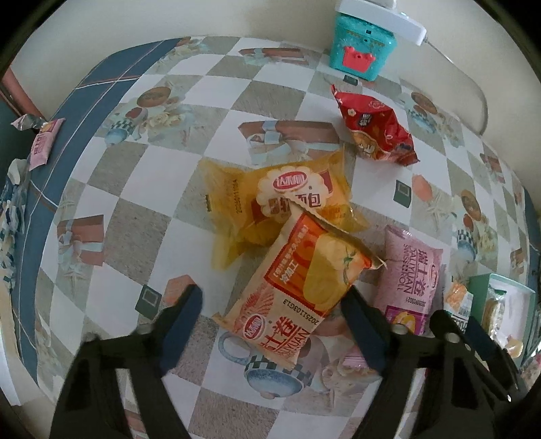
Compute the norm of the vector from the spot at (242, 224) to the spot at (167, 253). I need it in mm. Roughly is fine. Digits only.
72
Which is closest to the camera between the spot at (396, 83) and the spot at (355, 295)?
spot at (355, 295)
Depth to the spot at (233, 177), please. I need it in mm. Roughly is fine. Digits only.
117
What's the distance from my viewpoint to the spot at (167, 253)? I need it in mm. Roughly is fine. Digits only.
146
